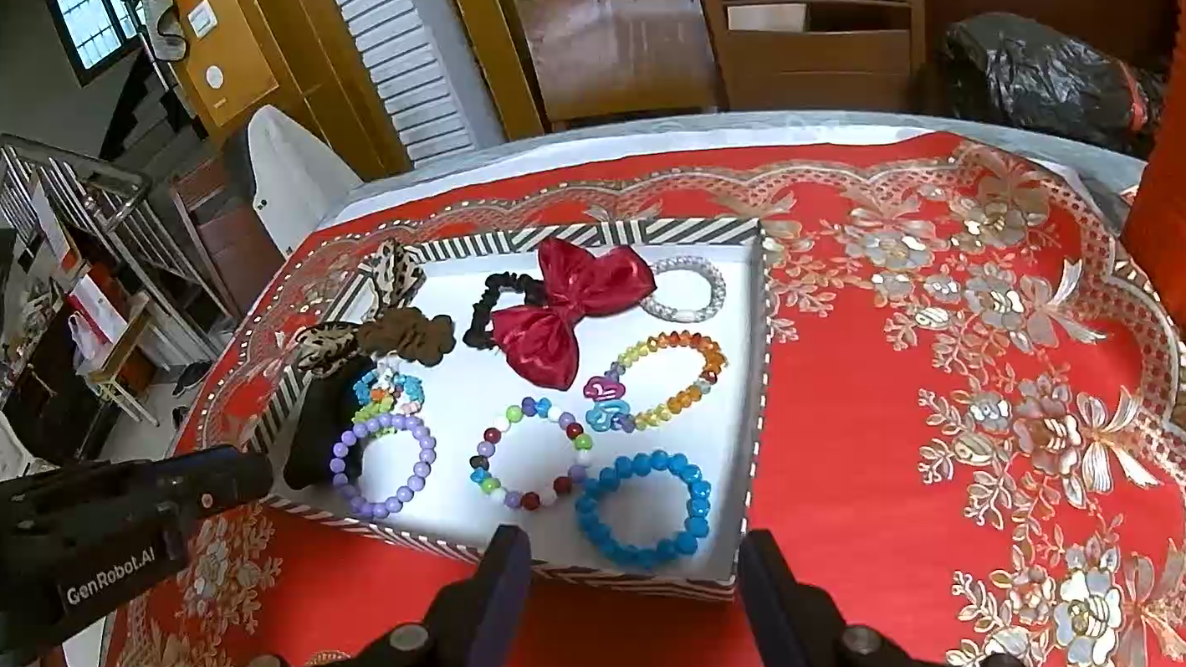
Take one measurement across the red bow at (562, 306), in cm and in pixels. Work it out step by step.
Physical span ≈ 10.1 cm
Opposite edges: (510, 366), (612, 249)
Apparent span = √((612 − 510)² + (366 − 249)²) = 155 px
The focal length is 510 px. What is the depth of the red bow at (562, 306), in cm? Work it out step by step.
Depth = focal length × physical span / apparent span = 510 × 10.1 / 155 = 33.2 cm
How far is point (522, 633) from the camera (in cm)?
22.0
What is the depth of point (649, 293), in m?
0.311
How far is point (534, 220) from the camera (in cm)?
42.5
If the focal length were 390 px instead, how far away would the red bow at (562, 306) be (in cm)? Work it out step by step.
Depth = focal length × physical span / apparent span = 390 × 10.1 / 155 = 25.4 cm
